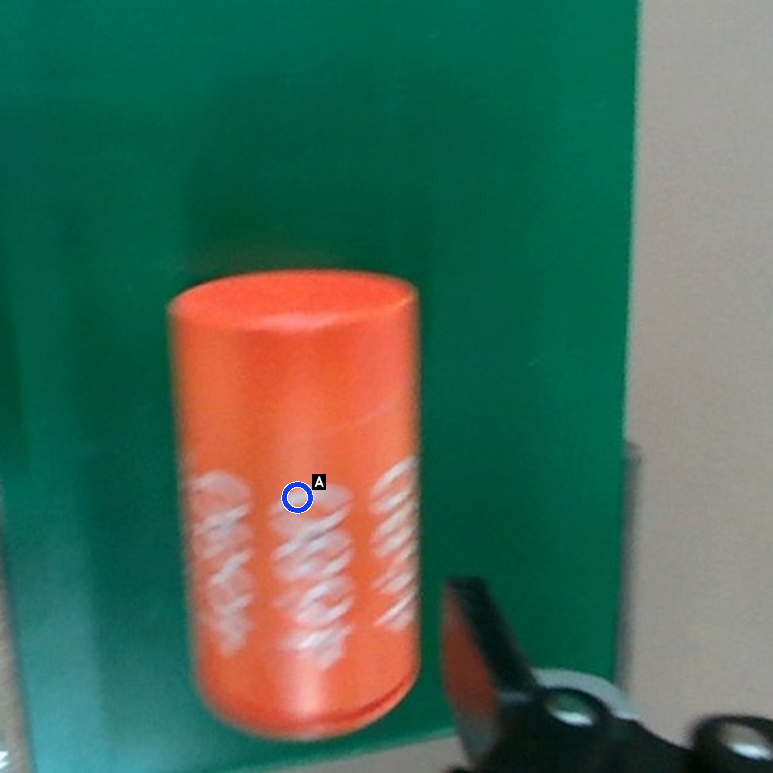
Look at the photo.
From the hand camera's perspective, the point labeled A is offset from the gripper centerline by 1 inch up.
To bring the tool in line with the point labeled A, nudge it right.
